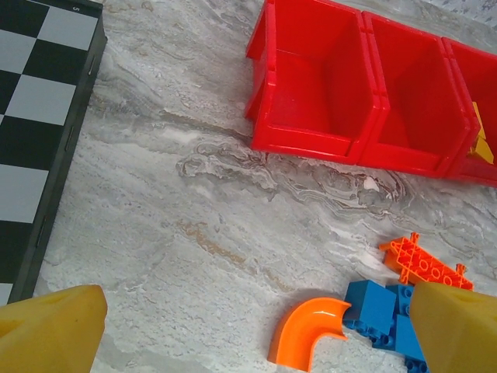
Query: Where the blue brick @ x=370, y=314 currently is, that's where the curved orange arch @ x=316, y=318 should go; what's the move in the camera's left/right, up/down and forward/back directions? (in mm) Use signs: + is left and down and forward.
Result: -47, -5, -4
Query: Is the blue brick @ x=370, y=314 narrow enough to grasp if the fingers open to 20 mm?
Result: No
